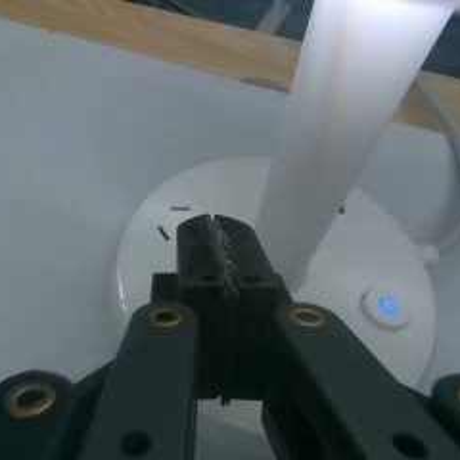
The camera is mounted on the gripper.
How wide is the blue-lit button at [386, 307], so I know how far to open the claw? 0.7 in
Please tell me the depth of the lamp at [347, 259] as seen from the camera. 6.2 in
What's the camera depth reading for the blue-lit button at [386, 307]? 5.7 in
